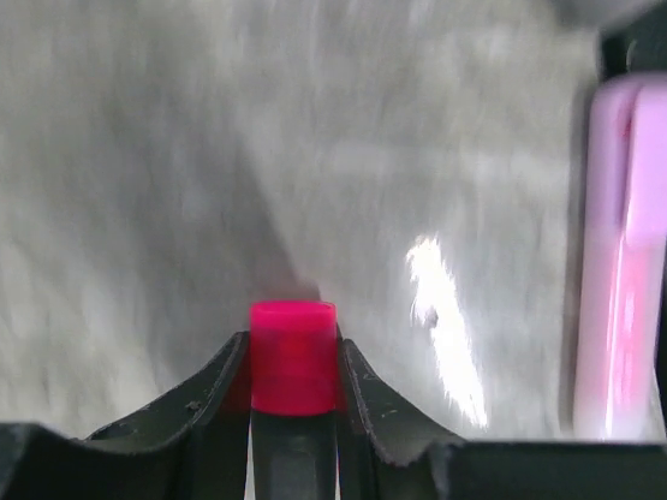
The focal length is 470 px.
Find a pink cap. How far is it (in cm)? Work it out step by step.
Pixel: (292, 333)
Edge pixels: (293, 302), (293, 415)
Apparent span = 415 - 302 = 113 px
Actual span ≈ 3.2 cm
Distance = focal length × actual span / apparent span = 470 × 3.2 / 113 = 13.3 cm
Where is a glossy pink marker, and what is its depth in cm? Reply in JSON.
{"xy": [639, 108], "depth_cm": 12.9}
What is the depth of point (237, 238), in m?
0.146
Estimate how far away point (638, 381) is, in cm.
15.1
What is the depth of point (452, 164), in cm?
14.5
